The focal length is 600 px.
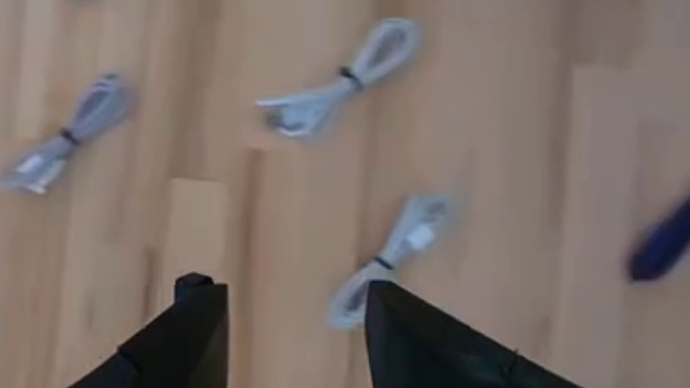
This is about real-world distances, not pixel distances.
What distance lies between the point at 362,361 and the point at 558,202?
17.7 centimetres

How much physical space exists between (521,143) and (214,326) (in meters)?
0.393

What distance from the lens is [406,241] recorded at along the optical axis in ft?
1.370

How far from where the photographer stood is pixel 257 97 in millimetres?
426

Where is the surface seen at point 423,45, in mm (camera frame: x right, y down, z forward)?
(54, -106, 441)

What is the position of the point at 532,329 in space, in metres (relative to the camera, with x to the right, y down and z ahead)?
(0.129, 0.095, 0.440)

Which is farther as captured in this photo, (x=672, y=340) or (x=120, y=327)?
(x=672, y=340)

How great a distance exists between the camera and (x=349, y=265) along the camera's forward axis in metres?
0.427

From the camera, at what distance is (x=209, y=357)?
0.248 feet

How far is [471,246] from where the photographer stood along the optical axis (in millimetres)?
438

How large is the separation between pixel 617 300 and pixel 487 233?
10.1 centimetres

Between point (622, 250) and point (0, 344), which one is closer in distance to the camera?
point (0, 344)

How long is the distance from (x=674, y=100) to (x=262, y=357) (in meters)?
0.342

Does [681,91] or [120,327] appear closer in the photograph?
[120,327]

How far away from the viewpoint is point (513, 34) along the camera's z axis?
0.449 meters

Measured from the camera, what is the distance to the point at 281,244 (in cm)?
42.2

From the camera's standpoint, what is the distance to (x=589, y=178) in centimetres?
45.0

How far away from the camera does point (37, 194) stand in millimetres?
404

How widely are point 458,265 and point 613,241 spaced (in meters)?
0.110

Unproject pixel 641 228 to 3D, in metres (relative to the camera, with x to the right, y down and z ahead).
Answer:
(0.204, 0.024, 0.452)

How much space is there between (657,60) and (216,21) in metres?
0.314
